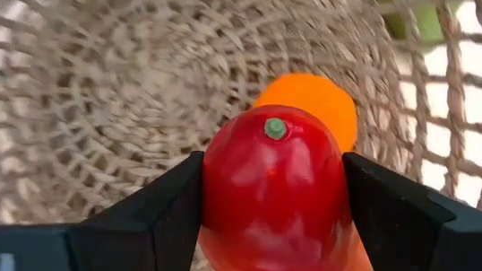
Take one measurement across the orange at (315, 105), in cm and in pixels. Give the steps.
Real size: about 6.6 cm
Edges: (270, 83), (357, 126)
Size in the image = sqrt((357 - 270)^2 + (126 - 83)^2) = 97 px
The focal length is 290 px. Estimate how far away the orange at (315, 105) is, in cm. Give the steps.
Distance from the camera = focal length * real size / size in the image = 290 * 6.6 / 97 = 19.7 cm
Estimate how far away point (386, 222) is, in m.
0.077
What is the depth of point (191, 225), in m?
0.084
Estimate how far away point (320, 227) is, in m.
0.083
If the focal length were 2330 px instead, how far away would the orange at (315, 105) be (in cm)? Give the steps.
Distance from the camera = focal length * real size / size in the image = 2330 * 6.6 / 97 = 158.5 cm
